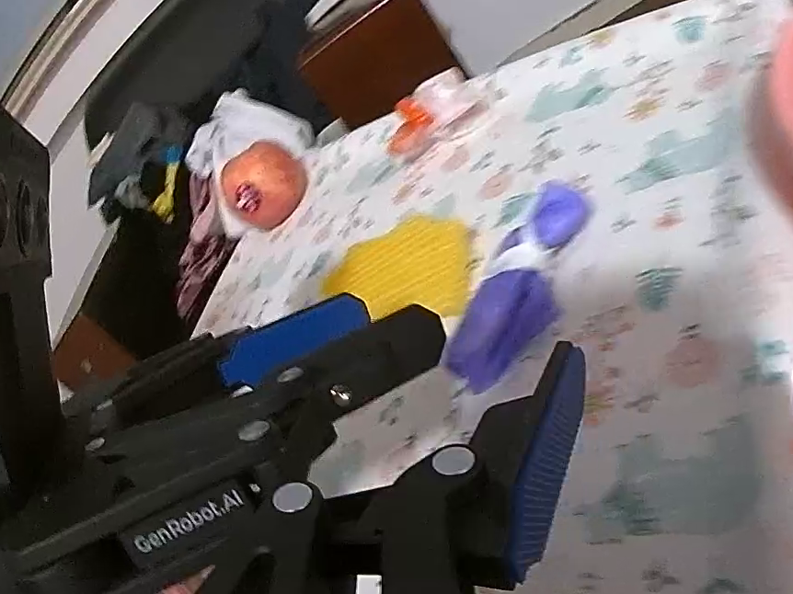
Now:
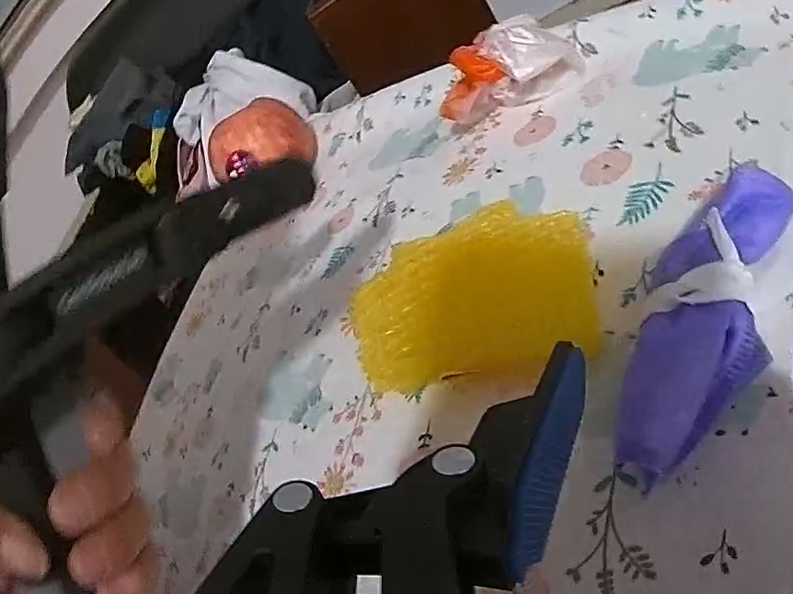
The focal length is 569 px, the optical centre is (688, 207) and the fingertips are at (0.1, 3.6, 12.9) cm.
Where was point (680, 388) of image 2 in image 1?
[481, 328]
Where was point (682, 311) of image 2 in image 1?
[491, 278]
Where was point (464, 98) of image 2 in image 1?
[407, 138]
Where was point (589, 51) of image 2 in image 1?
[501, 95]
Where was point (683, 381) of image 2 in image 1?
[484, 323]
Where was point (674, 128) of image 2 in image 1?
[544, 153]
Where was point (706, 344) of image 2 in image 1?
[502, 299]
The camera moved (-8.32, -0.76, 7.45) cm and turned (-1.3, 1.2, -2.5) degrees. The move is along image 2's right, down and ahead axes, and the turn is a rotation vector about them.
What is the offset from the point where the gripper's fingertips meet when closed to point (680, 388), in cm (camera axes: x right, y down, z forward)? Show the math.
In image 1: (481, 328)
Lens distortion: too large to triangulate
Depth ≈ 13.0 cm
Right of the camera ≈ -0.2 cm
Down from the camera ≈ 4.3 cm
Offset = (right, down, depth) - fingertips = (-0.2, 4.3, 13.0) - (0.1, 3.6, 12.9) = (-0.3, 0.7, 0.1) cm
Between the fingers? yes
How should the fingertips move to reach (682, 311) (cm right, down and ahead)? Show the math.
In image 1: (491, 278)
Lens distortion: small
Corrected for the turn = (491, 278) rotated by (1.3, -1.2, 2.5) degrees = (475, 256)
Shift in x = 475 - 682 = -207 px
Pixels from centre = 475 - 688 = -213 px
Depth = (focal length · move right - pixels from centre · move ahead) / shift = (569 · (-8.32) - (-213) · 7.45) / (-207) = (-4734.08 - (-1586.85)) / (-207) = -3147.23 / (-207) = 15.2 cm
Right of the camera = (x - centre x) · depth / focal length = (682 - 688) · 15.2 / 569 = -0.2 cm
Down from the camera = (y - centre y) · depth / focal length = (311 - 207) · 15.2 / 569 = 2.8 cm
Offset = (right, down, depth) - fingertips = (-0.2, 2.8, 15.2) - (0.1, 3.6, 12.9) = (-0.3, -0.8, 2.3) cm
Between the fingers? no
